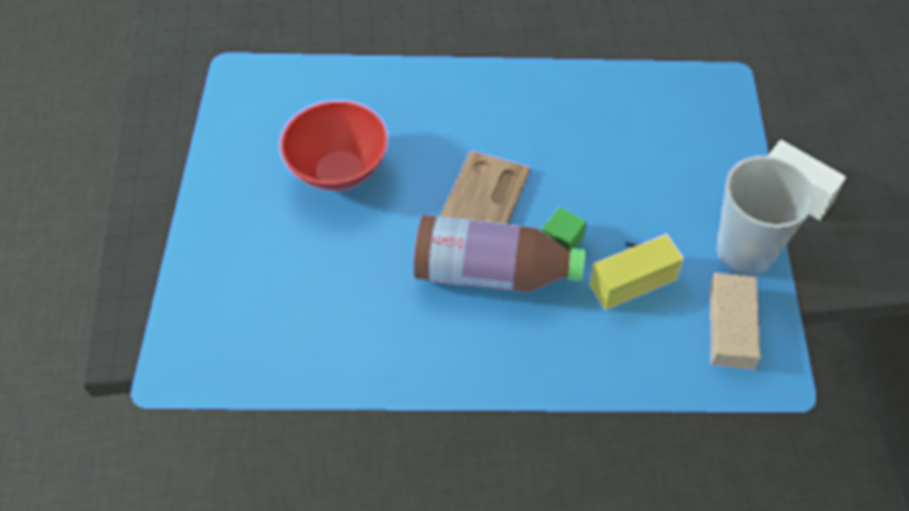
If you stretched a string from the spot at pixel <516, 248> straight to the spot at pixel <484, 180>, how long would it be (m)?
roughly 0.132m
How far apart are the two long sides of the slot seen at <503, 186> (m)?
roughly 0.016m
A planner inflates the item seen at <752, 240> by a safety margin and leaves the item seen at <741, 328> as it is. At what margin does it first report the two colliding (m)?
roughly 0.014m
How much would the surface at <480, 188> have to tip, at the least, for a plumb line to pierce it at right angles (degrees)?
roughly 1°
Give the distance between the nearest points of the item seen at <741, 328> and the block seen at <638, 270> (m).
roughly 0.033m
